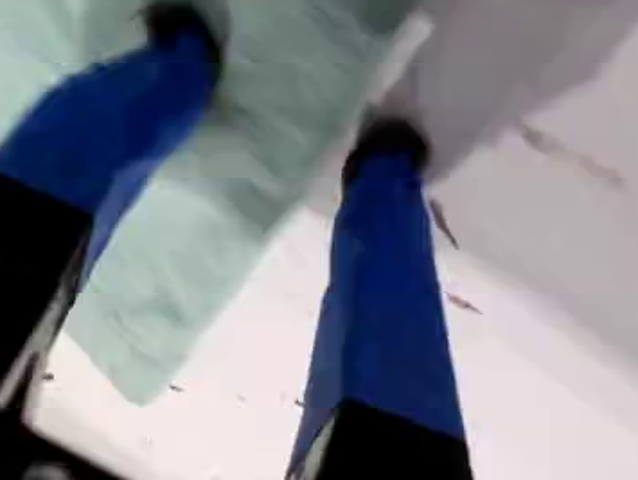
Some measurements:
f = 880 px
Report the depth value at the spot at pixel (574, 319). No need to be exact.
15 cm
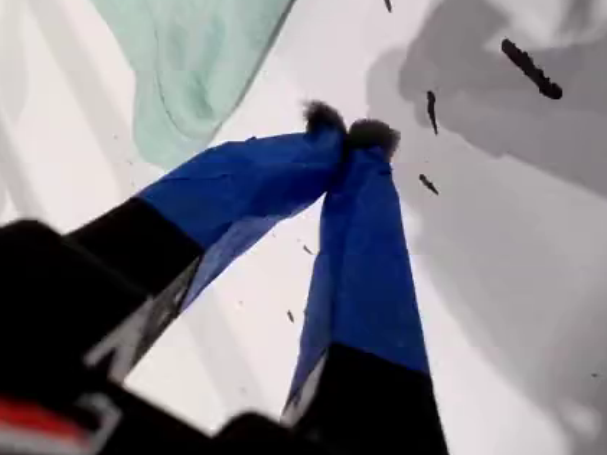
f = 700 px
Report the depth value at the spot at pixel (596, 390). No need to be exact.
13 cm
